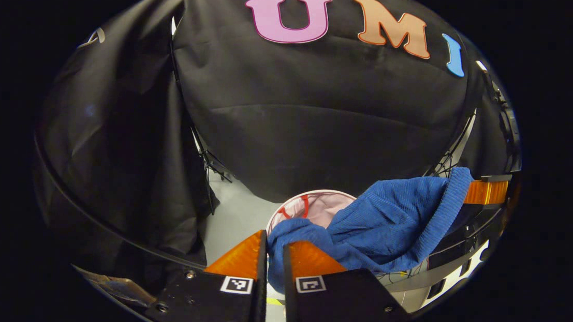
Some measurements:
Find the depth of the spot at pixel (222, 84). (Unit: cm) Roughly is fine. Just the number. Answer: 50
Could you tell me how far apart the spot at pixel (281, 42) and the spot at pixel (380, 57) really are in cm? Roughly is fine. Just the number. Answer: 32
Is the gap between the camera and the spot at pixel (380, 57) smaller than 20cm? Answer: nope
What's the 3D distance the spot at pixel (250, 269) to the spot at pixel (411, 127) in cm? Roughly is fine. Just the number. Answer: 69
